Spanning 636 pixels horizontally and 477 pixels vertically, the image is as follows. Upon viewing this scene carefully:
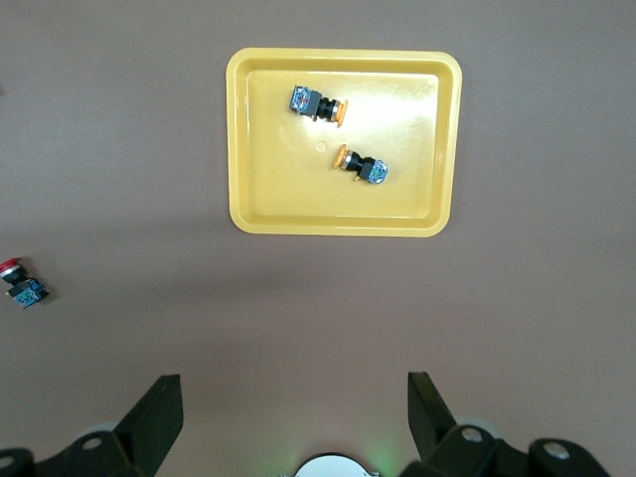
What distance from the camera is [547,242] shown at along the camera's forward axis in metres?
0.612

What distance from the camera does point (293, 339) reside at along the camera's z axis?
25.79 inches

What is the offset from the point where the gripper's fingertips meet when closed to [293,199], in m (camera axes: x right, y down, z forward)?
(-0.031, -0.124, 0.440)

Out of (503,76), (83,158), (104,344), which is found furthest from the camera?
(104,344)

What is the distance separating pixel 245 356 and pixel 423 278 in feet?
1.082

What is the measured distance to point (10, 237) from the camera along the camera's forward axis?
2.046 feet

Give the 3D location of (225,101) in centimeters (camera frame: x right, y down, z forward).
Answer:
(-14.2, -20.6, 57.2)

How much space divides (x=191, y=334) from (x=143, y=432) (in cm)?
57.3

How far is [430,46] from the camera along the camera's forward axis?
550 millimetres

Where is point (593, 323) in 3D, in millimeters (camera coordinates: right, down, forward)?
(460, 140, 641)

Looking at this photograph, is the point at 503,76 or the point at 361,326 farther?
the point at 361,326

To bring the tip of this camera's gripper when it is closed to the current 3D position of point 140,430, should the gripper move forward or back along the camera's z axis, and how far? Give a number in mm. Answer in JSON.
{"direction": "back", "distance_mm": 48}

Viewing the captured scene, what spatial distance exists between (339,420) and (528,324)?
1.206ft

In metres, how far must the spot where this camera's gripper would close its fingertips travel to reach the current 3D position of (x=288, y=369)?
0.532

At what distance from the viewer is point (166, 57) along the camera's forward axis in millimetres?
559

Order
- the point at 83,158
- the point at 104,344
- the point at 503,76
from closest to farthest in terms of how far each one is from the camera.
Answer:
the point at 503,76
the point at 83,158
the point at 104,344

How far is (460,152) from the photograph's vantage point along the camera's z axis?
0.582 m

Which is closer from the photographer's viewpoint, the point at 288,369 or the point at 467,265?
the point at 467,265

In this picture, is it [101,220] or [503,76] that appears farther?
[101,220]

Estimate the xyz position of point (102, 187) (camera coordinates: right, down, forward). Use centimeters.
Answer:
(-34.4, -8.3, 60.4)

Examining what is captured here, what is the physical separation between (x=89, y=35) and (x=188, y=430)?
67.0 cm

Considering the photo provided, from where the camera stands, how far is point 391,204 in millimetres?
603

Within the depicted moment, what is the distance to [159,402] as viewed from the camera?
12.9 centimetres

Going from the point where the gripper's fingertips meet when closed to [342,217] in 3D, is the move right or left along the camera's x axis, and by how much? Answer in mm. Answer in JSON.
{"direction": "right", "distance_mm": 45}

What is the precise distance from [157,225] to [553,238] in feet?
2.078

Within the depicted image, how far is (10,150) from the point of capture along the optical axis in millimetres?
593

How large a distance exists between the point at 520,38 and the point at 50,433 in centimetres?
103.2
